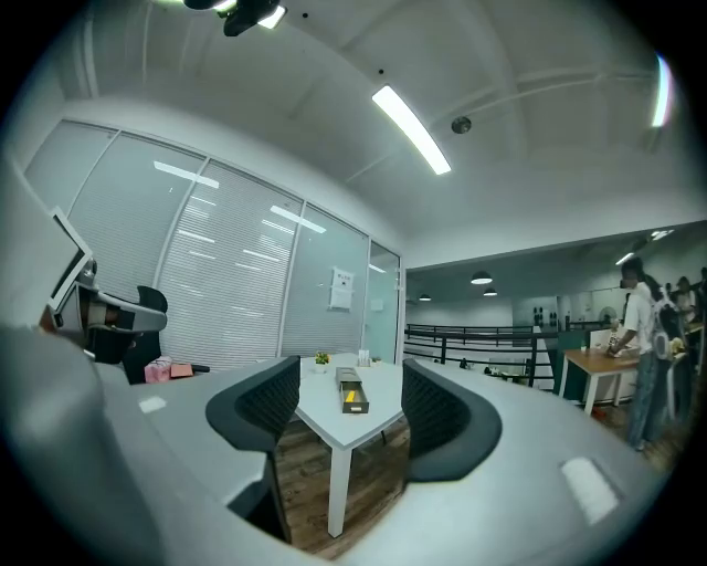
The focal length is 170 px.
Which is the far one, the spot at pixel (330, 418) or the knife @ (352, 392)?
The knife @ (352, 392)
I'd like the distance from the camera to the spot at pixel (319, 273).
Around 1.81 metres
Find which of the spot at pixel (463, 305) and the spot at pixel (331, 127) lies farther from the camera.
The spot at pixel (463, 305)
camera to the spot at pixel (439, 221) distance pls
Around 2.73 metres
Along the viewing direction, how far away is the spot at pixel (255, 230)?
Around 1.38 metres
